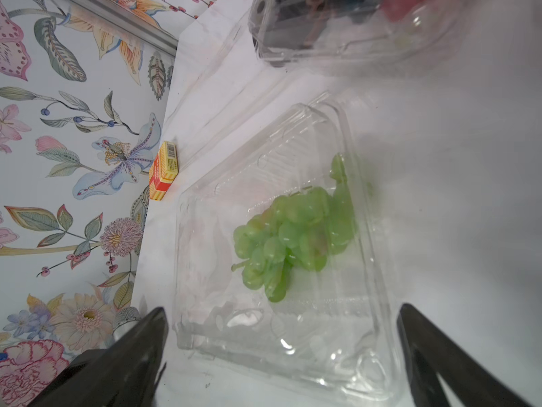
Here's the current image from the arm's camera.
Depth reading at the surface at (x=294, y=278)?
7.4 inches

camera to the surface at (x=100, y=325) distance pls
22.7 inches

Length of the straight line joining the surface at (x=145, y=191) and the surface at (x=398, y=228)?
23.8 inches

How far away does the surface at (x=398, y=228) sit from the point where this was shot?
5.4 inches

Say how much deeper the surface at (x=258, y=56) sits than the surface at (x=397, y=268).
5.0 inches

